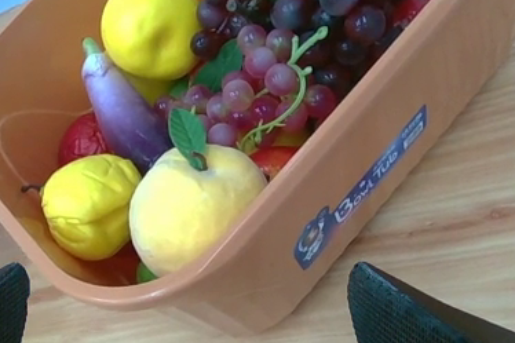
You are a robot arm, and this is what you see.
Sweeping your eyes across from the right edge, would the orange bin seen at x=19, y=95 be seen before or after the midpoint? After.
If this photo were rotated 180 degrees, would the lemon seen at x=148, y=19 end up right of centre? Yes.
